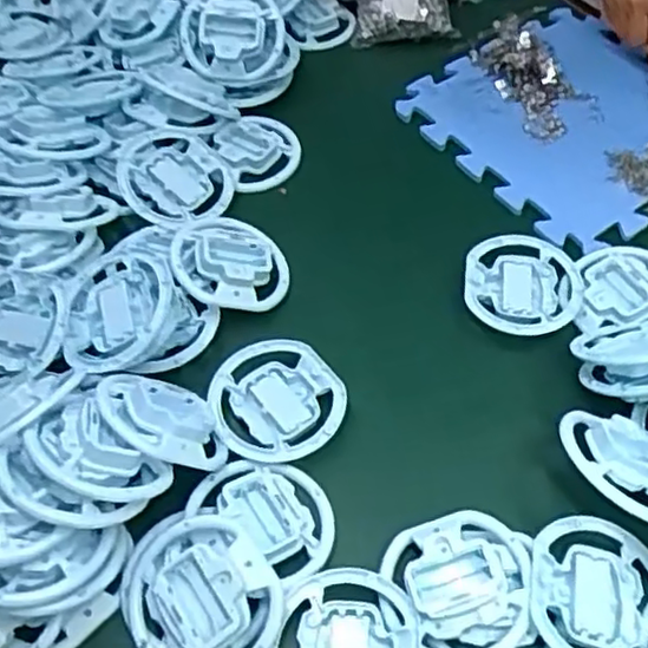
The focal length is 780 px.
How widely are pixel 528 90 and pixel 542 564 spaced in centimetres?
54.9

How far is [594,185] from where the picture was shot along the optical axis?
77.5 centimetres

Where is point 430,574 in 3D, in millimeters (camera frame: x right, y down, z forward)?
(73, 171, 532)

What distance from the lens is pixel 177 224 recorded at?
745 millimetres

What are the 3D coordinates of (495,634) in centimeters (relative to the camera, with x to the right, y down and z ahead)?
(11.4, 20.6, 51.6)

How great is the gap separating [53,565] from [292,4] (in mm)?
696

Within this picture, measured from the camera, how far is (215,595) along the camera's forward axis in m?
0.510

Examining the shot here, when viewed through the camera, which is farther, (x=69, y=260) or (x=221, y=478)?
(x=69, y=260)

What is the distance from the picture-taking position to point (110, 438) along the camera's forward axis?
540 mm

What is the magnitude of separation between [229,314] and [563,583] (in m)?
0.344

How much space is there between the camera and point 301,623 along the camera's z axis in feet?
1.730

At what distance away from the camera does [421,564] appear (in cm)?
53.5

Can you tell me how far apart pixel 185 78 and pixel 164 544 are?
51.9 centimetres

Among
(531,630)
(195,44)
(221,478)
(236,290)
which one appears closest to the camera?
(531,630)

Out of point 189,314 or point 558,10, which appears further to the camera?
point 558,10

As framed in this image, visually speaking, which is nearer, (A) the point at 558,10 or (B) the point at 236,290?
(B) the point at 236,290

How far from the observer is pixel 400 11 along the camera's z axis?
95.3 cm

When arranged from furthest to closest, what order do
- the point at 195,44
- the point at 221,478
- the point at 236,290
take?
the point at 195,44 → the point at 236,290 → the point at 221,478

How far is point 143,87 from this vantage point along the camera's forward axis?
32.80 inches

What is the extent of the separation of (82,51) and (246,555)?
66.1 cm

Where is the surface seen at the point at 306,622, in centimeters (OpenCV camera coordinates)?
(-1.2, 20.0, 52.8)

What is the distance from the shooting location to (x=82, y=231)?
718 millimetres

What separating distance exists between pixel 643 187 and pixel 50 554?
63.0cm
